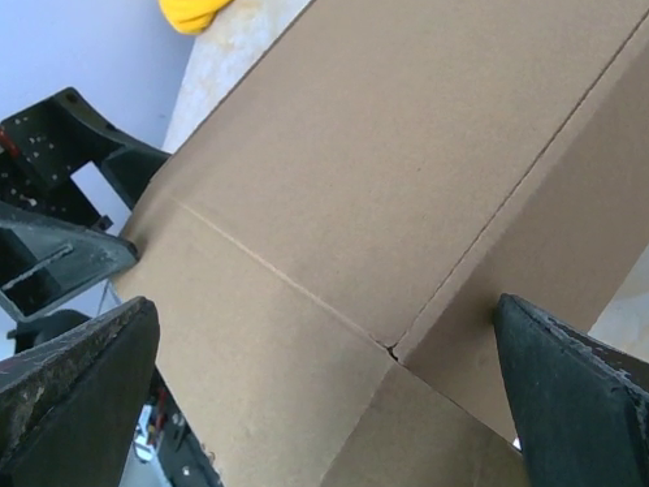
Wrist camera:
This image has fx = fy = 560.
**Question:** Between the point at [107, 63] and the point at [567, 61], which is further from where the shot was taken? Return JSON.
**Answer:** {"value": "point at [107, 63]"}

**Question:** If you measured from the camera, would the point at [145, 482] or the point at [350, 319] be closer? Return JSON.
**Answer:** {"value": "point at [350, 319]"}

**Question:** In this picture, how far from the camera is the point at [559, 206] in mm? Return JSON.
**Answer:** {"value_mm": 151}

